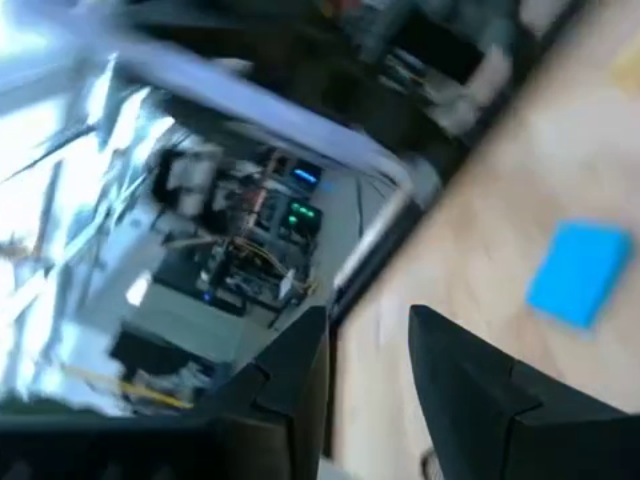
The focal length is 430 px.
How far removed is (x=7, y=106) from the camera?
138.79 inches

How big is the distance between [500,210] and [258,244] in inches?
193.07

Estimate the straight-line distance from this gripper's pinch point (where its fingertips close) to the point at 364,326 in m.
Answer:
0.59

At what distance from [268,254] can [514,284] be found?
191.79 inches

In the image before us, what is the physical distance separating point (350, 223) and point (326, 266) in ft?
1.69

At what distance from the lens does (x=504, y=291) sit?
41.8 cm

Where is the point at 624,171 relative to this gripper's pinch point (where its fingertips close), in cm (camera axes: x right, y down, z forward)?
(23.9, -7.7, 24.0)

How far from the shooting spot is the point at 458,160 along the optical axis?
0.63m

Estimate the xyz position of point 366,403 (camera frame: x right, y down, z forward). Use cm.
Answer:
(6.1, 21.6, 56.7)

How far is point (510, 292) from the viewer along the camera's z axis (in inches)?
16.16

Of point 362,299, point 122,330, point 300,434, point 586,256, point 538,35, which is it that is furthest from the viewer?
point 122,330

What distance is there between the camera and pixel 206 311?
5.23 meters

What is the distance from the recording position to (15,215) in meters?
3.98

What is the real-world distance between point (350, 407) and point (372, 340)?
0.326ft

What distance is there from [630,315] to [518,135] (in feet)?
1.00

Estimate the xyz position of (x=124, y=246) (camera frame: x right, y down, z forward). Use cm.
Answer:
(-236.0, 7.4, 522.7)

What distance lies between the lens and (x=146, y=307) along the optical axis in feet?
17.01

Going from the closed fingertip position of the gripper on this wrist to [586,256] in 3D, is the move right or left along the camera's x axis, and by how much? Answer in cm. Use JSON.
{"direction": "right", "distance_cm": 19.7}

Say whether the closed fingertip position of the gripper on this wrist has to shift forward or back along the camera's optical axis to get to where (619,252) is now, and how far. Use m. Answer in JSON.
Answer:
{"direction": "forward", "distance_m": 0.197}

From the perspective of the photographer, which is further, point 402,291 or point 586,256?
point 402,291

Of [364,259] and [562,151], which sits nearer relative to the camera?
[562,151]

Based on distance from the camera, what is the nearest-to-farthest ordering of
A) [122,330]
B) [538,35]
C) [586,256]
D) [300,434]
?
1. [300,434]
2. [586,256]
3. [538,35]
4. [122,330]

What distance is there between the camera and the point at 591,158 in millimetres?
393

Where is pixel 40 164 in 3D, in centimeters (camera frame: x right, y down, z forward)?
(-259.8, -70.0, 401.8)

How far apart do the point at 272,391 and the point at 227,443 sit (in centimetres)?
3.0

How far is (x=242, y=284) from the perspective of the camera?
511.6cm

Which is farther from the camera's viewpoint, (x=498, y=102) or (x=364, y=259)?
(x=364, y=259)
